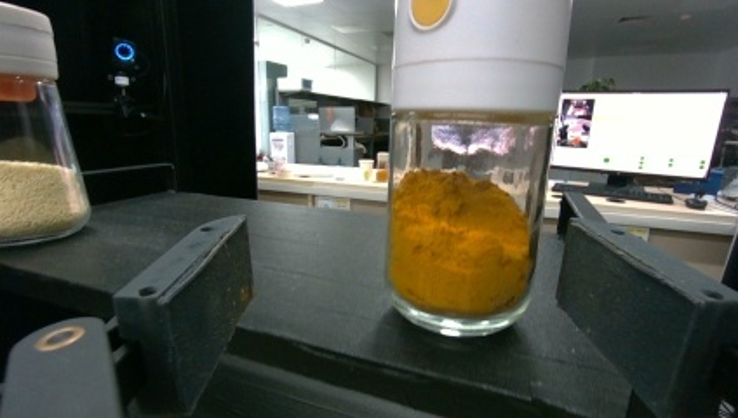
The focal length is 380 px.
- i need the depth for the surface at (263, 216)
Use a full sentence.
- The distance between the lens and the surface at (263, 216) is 28.7 cm.
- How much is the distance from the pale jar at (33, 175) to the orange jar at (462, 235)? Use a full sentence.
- A string stretched from the pale jar at (33, 175) to the orange jar at (462, 235) would measure 21.8 cm.
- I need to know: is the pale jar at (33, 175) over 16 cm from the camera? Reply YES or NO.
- YES
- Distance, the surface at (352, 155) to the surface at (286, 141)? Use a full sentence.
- Measured point to point, the surface at (352, 155) and the surface at (286, 141) are 90.7 cm apart.
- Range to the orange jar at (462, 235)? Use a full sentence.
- Measured from the camera, the orange jar at (462, 235) is 11.8 cm away.
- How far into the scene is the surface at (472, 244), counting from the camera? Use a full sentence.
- The surface at (472, 244) is at a depth of 11.7 cm.
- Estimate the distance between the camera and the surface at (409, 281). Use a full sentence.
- The camera depth at the surface at (409, 281) is 12.9 cm.
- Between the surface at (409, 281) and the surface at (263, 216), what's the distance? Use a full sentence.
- A straight line from the surface at (409, 281) to the surface at (263, 216) would be 18.5 cm long.
